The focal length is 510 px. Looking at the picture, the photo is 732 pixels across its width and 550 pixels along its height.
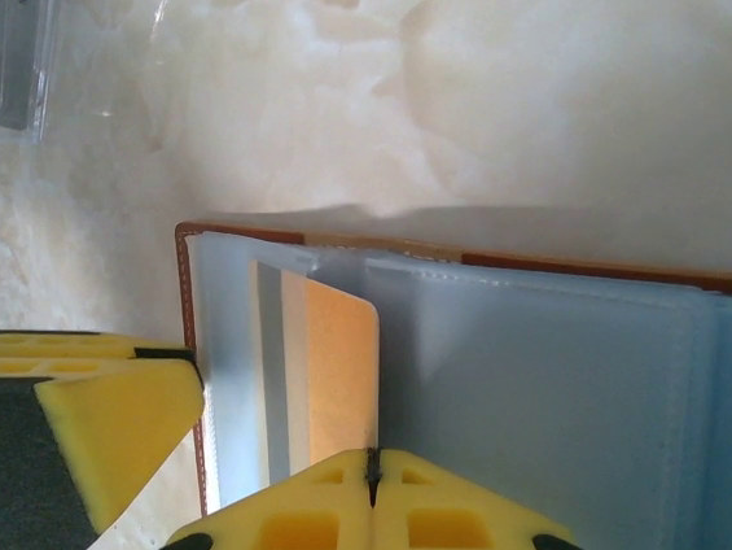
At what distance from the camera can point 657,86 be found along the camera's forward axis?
7.0 cm

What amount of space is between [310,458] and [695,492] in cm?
7.7

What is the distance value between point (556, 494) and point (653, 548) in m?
0.014

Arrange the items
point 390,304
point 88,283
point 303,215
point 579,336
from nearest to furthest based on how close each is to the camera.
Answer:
1. point 579,336
2. point 390,304
3. point 303,215
4. point 88,283

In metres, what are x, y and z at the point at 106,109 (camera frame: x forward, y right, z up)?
(0.180, -0.091, 0.058)

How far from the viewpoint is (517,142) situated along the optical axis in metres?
0.084

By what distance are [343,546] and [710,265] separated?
61mm

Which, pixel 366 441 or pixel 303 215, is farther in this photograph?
pixel 303 215

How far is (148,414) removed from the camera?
0.393 feet

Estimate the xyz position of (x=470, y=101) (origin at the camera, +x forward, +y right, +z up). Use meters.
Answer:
(0.088, 0.018, 0.030)

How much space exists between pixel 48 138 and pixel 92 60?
2.36 inches

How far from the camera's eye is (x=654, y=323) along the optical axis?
0.212 ft

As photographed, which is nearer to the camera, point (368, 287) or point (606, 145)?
point (606, 145)

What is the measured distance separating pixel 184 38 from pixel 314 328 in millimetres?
92

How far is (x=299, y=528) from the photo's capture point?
7.0cm

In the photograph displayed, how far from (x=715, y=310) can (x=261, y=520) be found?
6.4cm

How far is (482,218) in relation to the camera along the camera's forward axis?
0.091 metres

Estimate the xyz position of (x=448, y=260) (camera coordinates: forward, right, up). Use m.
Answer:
(0.096, 0.016, 0.003)

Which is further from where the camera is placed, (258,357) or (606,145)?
(258,357)

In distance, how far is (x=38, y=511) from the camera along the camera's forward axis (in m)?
0.102

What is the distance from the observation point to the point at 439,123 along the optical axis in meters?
0.093

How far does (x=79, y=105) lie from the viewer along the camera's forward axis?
0.638 feet

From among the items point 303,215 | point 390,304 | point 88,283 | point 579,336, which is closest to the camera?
point 579,336
